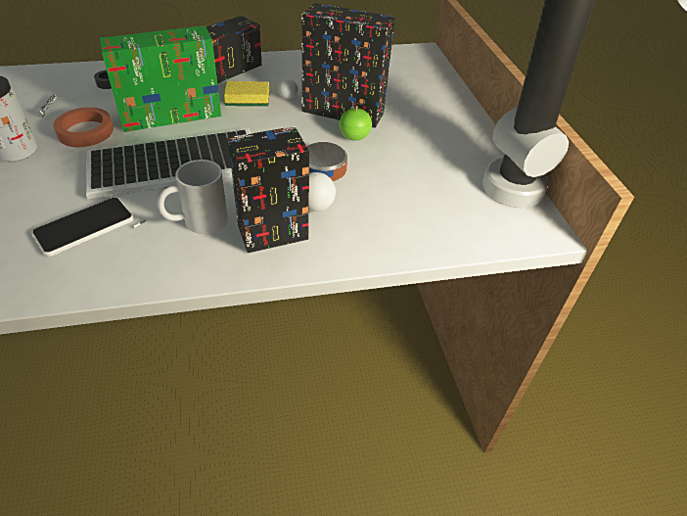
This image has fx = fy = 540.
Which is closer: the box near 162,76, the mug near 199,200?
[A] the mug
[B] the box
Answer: A
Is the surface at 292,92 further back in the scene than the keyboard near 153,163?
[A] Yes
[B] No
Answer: A
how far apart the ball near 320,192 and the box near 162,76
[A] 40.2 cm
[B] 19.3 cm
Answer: A
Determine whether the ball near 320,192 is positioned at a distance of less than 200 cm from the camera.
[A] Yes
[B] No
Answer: A
